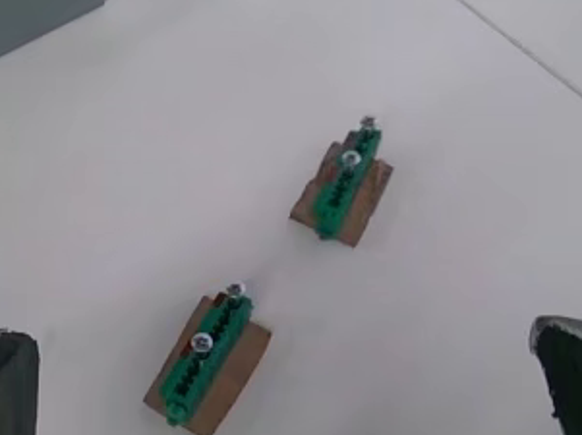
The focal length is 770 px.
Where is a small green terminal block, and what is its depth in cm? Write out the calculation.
Location: (221, 327)
Edges: (166, 419), (243, 289)
Span in pixels = sqrt((243 - 166)^2 + (419 - 289)^2) = 151 px
True span ≈ 4.7 cm
Distance from the camera = focal length * true span / span in pixels = 770 * 4.7 / 151 = 24.0 cm
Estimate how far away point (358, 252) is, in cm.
27.0
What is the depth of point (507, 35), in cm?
32.1
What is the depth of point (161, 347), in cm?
25.3
